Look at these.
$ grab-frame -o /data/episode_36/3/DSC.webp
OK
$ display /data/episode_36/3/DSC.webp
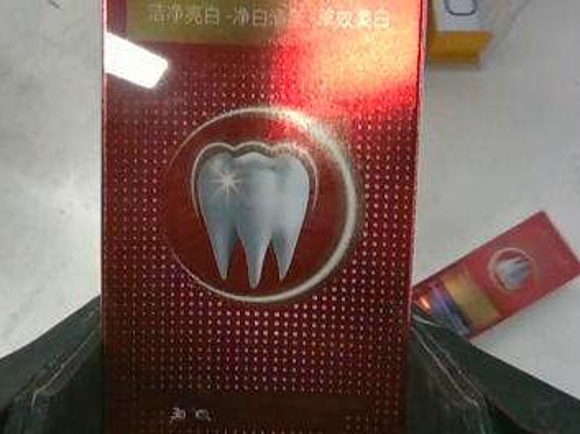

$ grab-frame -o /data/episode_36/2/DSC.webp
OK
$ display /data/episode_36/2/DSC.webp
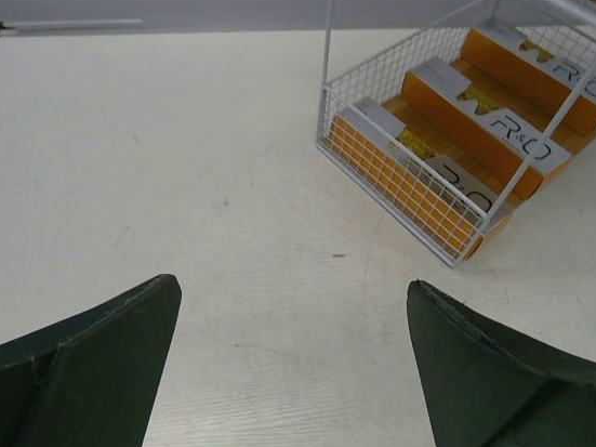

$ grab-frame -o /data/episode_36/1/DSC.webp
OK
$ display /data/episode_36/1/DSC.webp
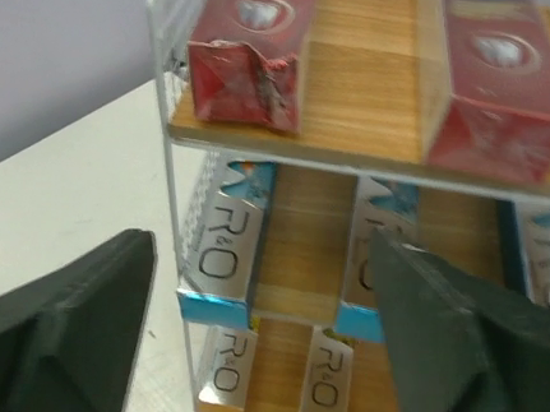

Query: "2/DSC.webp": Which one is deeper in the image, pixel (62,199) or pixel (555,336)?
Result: Pixel (62,199).
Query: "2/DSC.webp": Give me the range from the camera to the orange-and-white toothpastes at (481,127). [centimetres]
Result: 43 cm.
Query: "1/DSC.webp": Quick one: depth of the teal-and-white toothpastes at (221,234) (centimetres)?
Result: 36 cm.
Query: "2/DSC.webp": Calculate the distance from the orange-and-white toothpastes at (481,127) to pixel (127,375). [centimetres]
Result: 41 cm.
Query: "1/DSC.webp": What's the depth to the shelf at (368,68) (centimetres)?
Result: 29 cm.
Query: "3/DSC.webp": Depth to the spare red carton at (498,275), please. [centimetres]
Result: 49 cm.
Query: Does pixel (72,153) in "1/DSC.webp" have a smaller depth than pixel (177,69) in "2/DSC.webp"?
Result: No.
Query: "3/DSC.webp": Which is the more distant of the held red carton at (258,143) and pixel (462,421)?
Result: The held red carton at (258,143).
